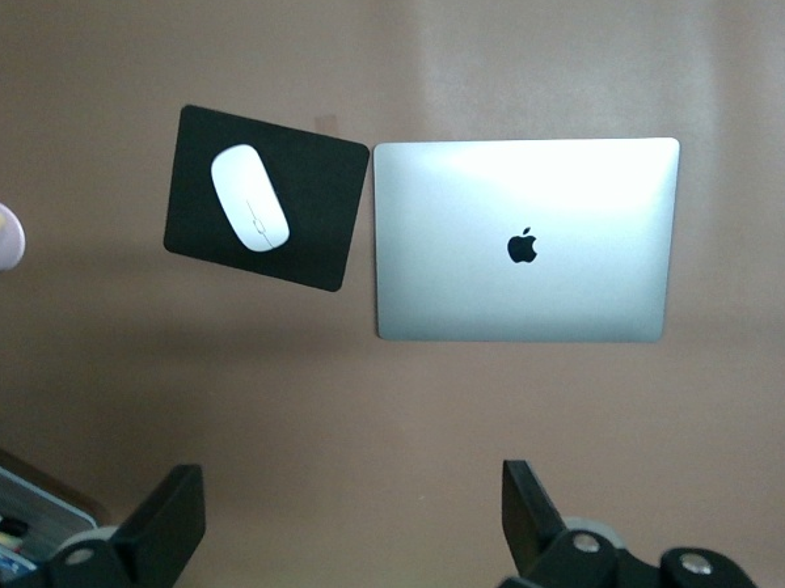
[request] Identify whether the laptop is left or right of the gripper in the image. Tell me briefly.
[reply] My answer: right.
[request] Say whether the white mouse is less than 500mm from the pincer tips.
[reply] yes
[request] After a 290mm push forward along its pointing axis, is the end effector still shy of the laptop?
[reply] yes
